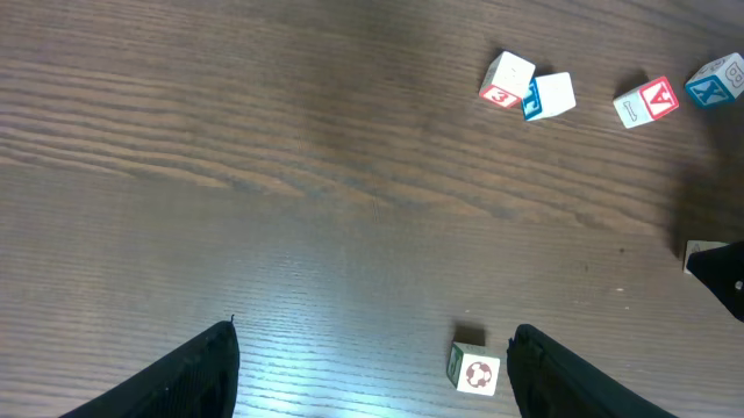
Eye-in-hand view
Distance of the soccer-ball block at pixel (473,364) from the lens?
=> 0.290 metres.
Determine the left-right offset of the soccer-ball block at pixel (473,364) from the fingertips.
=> Right 0.077 metres.
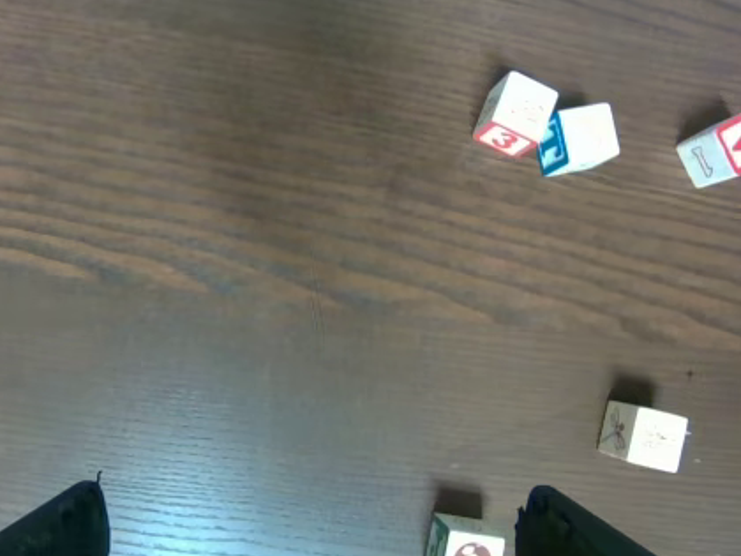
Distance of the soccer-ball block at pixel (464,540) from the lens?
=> 0.289 metres.
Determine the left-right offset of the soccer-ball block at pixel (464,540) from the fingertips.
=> Right 0.076 metres.
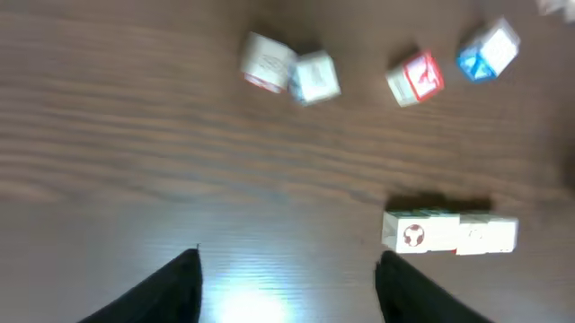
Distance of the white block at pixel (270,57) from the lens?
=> 0.224 metres.
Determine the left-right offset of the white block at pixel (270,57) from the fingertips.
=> Left 0.014 metres.
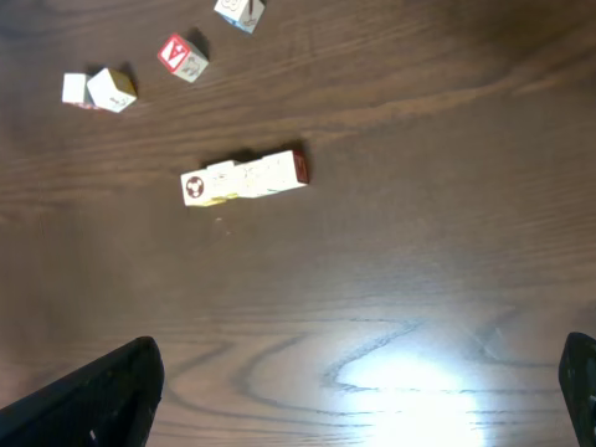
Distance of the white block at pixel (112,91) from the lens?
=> 0.414 metres.
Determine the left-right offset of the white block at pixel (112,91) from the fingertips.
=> Left 0.251 metres.
